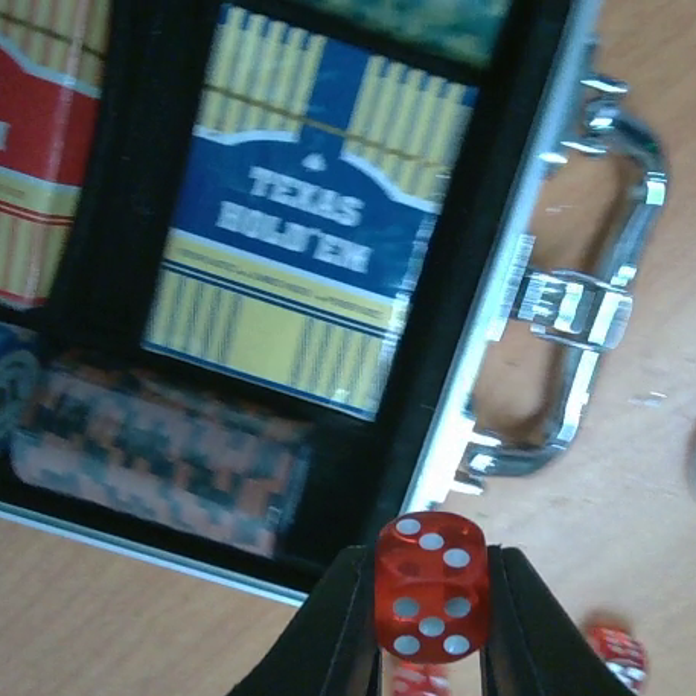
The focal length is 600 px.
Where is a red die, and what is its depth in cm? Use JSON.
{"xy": [430, 555], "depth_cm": 8.7}
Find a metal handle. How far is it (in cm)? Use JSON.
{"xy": [579, 311], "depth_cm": 16.6}
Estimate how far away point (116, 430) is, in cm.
15.1
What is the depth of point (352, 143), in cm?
15.0
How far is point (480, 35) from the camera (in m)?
0.142
